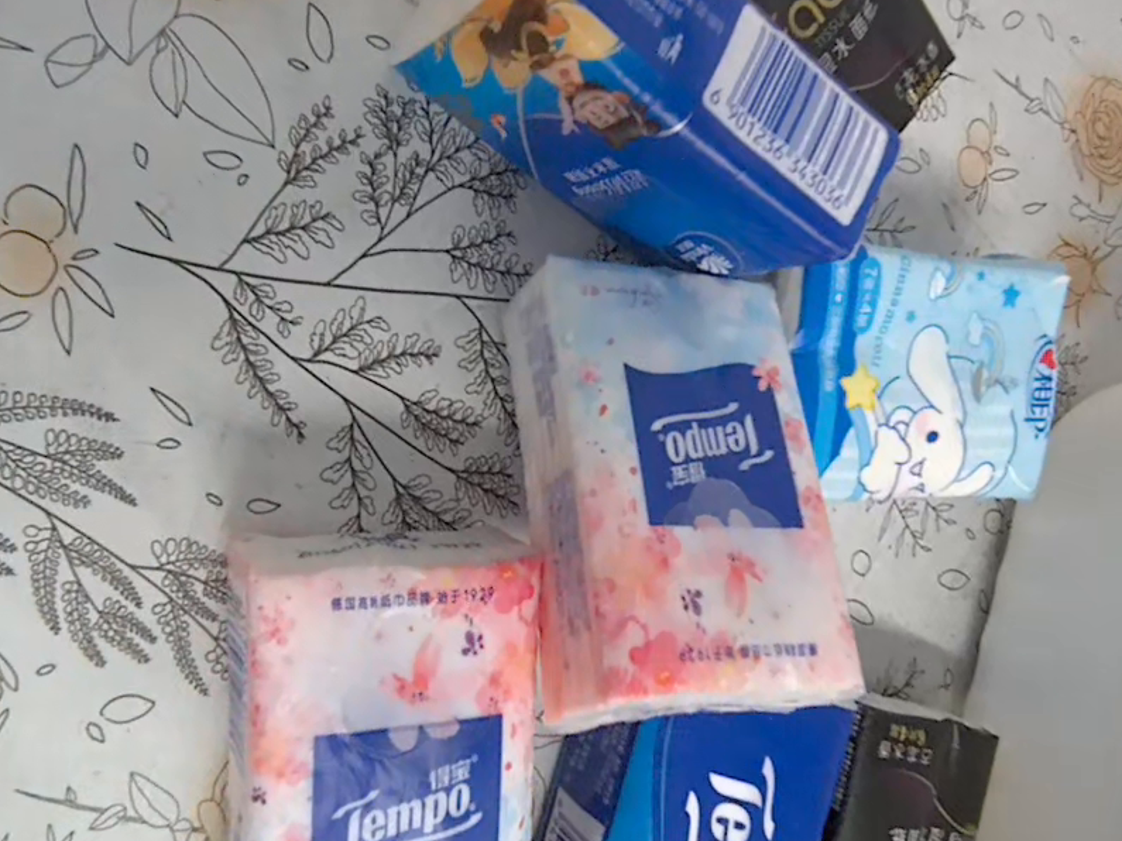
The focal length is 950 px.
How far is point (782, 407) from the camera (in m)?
0.177
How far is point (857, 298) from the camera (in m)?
0.191
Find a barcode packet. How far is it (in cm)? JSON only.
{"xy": [584, 38], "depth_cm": 14.2}
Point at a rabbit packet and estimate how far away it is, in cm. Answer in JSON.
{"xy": [923, 339], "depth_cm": 19.7}
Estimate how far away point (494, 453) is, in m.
0.195
